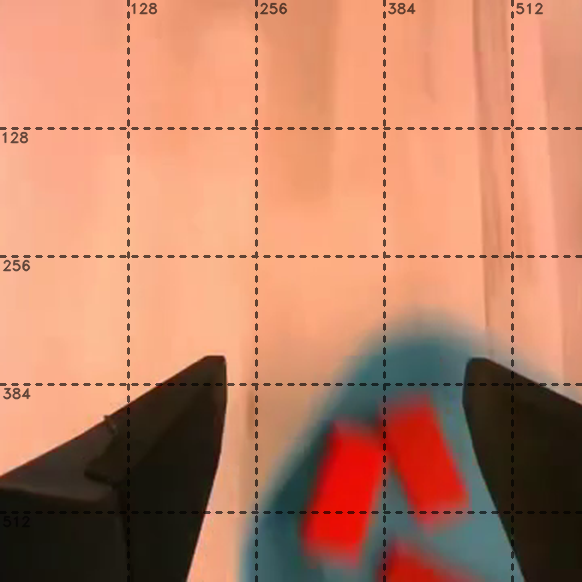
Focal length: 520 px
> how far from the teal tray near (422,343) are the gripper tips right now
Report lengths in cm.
The gap is 21.1 cm.
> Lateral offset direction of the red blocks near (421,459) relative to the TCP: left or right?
Right, as far as I can tell.
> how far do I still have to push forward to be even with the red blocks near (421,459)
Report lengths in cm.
Something like 15.2 cm.
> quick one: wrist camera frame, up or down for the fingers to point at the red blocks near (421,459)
Down from the camera's view.
